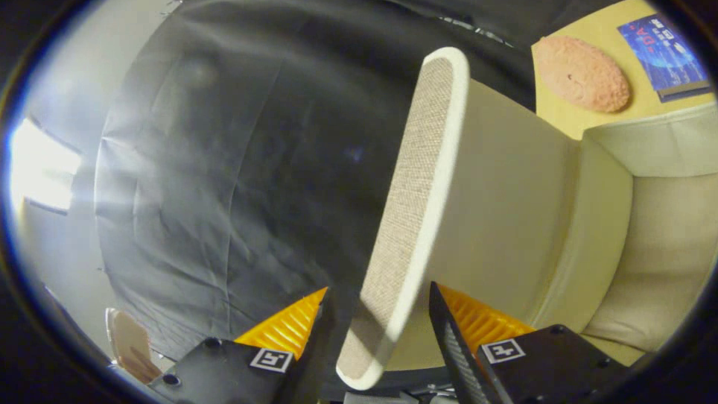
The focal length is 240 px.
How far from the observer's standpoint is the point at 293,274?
538 mm

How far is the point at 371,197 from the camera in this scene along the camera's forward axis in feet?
1.772

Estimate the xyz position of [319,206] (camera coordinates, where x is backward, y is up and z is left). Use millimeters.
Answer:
(-532, -12, 86)

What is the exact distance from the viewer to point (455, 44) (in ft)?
1.569

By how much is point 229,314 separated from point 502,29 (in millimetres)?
1202

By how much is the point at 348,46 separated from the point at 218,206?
544 millimetres

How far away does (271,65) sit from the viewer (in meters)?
0.490

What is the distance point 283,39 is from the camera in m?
0.480

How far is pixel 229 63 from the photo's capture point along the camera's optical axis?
0.481 meters

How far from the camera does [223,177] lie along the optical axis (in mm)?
515

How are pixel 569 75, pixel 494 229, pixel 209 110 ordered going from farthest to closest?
pixel 209 110 > pixel 569 75 > pixel 494 229

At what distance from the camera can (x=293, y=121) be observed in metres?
0.511

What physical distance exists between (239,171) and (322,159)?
19.9cm

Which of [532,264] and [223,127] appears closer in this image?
[532,264]

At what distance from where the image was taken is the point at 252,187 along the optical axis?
521mm

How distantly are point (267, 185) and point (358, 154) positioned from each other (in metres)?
0.220

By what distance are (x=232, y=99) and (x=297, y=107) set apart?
0.179 meters

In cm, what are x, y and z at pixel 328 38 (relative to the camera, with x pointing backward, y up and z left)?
(-48.4, 47.2, 9.1)

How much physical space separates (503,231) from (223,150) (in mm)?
582

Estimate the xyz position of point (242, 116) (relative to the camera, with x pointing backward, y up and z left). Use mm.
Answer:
(-503, 227, 283)

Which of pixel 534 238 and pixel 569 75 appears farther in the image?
pixel 569 75

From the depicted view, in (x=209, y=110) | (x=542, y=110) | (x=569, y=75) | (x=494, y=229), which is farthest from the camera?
(x=209, y=110)

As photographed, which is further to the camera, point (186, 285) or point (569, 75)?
point (186, 285)
